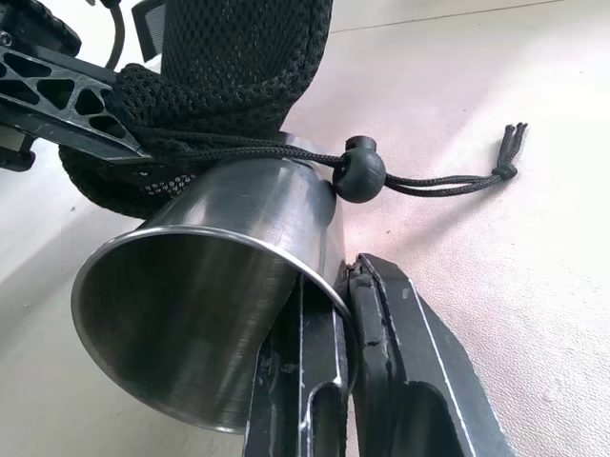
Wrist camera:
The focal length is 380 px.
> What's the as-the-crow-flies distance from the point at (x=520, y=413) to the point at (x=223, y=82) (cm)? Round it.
12 cm
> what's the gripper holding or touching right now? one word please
cup
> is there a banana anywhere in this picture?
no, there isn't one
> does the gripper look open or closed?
it's mostly closed, with its jaws pinched around something thin.
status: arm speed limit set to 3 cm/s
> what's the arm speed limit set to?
3 cm/s
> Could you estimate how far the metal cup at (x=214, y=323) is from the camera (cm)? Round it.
11 cm
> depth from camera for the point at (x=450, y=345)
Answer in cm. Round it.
6 cm
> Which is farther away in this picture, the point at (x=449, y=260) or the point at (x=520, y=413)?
the point at (x=449, y=260)
